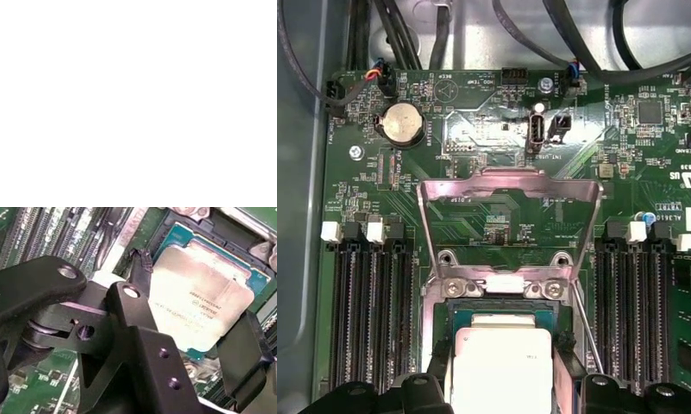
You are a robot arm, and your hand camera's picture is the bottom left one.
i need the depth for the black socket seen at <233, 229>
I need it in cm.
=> 14.0 centimetres.
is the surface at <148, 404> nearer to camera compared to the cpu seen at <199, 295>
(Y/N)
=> Y.
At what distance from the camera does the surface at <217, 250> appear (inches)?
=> 5.7 inches.
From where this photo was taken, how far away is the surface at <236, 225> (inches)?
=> 5.5 inches.
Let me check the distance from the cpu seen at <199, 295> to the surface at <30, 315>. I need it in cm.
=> 7.7 centimetres.
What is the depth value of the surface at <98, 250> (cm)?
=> 14.8 centimetres.
